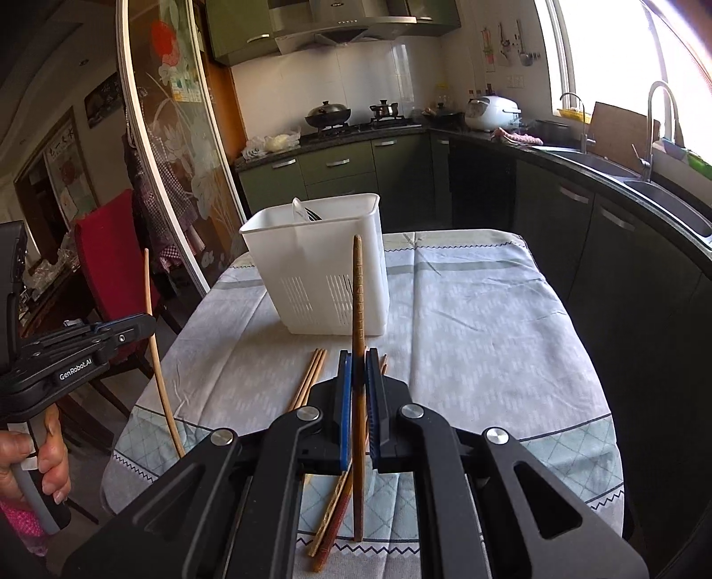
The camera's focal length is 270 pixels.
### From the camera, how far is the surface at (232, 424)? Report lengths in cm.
26.2 cm.

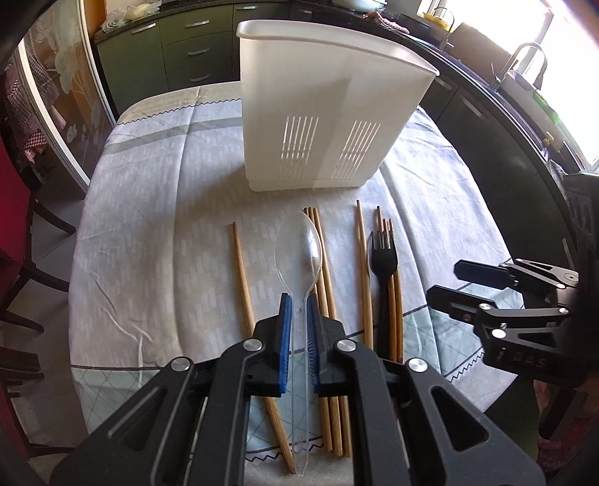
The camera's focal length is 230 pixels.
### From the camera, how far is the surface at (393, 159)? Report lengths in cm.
28.4 cm.

